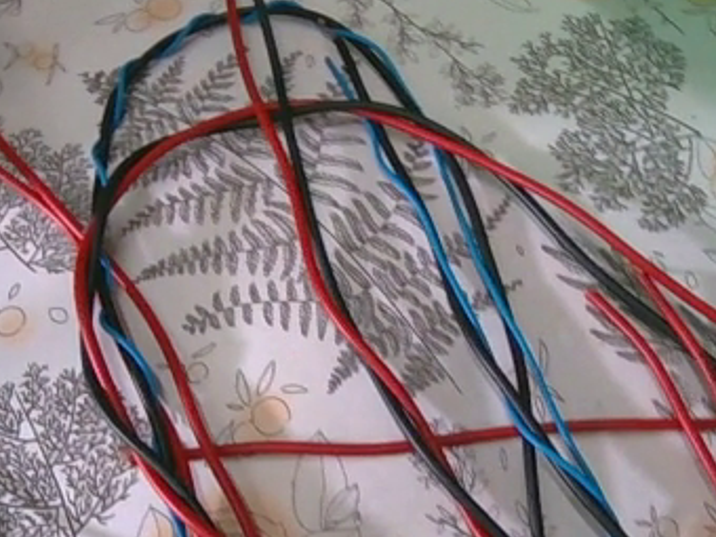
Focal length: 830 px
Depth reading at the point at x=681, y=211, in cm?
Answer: 23.5
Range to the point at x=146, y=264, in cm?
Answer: 24.5
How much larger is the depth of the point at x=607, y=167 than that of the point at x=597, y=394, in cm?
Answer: 3.4
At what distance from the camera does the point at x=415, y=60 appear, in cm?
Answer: 27.3
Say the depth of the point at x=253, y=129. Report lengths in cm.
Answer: 26.6
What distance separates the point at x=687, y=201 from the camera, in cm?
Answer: 23.7
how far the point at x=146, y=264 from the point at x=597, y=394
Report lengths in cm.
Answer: 13.3
